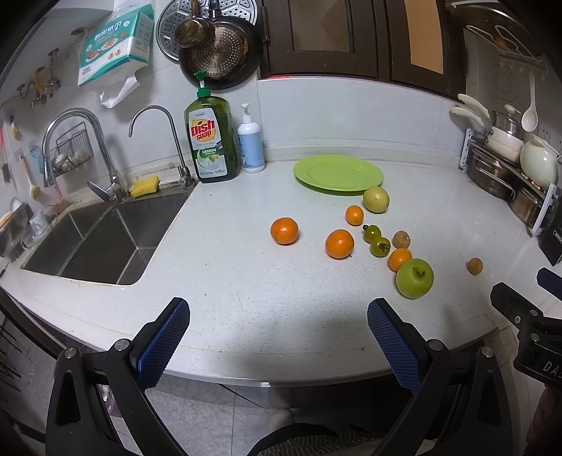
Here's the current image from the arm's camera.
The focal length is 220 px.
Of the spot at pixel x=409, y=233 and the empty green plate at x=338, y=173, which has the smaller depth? The spot at pixel x=409, y=233.
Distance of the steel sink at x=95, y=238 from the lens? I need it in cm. 48.5 cm.
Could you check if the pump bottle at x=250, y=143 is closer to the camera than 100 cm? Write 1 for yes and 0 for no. 1
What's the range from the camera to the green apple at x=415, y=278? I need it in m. 0.210 m.
